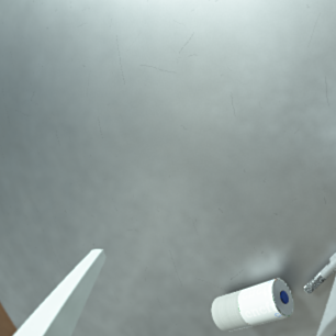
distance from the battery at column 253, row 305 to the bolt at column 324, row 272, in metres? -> I get 0.048 m.
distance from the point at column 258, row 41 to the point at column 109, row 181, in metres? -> I get 0.144 m.
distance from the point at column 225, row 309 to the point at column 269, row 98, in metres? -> I get 0.135 m.
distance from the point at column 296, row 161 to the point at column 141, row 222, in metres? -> I get 0.122 m.
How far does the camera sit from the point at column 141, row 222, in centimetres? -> The camera is 23.7 cm from the point at column 141, row 222.
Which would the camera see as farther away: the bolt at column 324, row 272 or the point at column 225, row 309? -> The point at column 225, row 309 is deeper.
